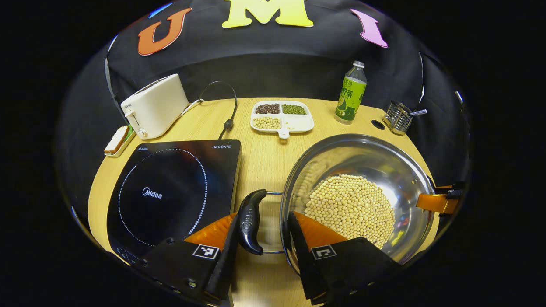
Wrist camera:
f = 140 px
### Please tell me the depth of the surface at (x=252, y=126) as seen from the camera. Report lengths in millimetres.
308 mm.

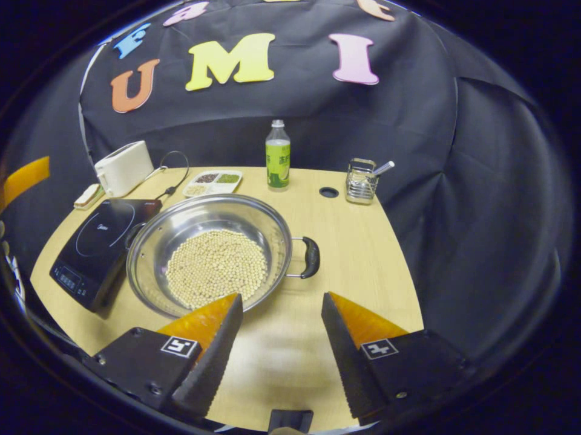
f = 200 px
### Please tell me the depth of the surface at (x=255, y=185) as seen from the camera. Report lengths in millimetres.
572 mm.

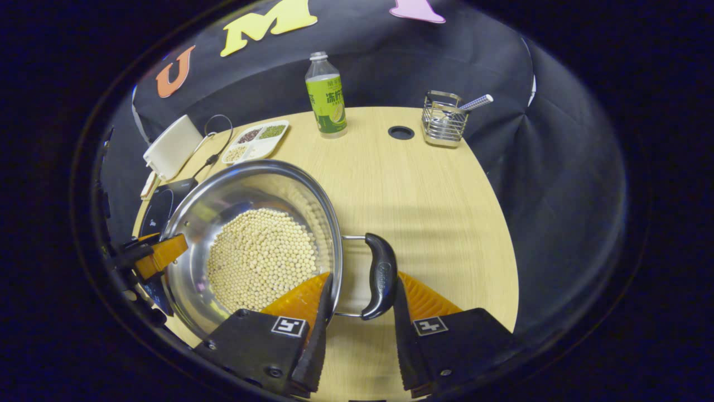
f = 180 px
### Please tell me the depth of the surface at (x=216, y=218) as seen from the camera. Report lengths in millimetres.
220 mm.

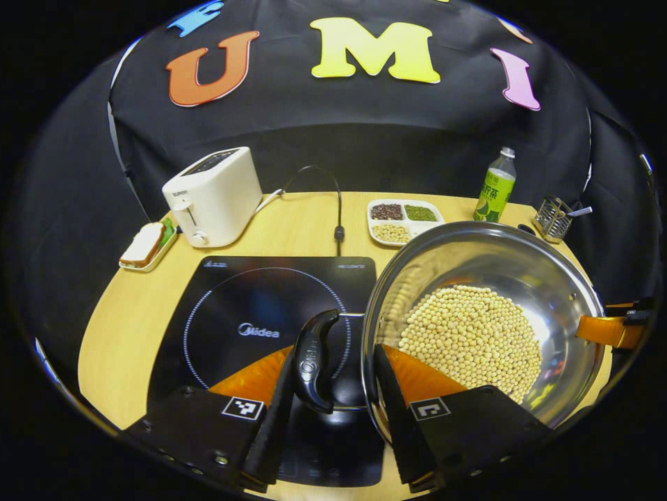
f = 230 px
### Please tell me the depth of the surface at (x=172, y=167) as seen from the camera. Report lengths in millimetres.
514 mm.

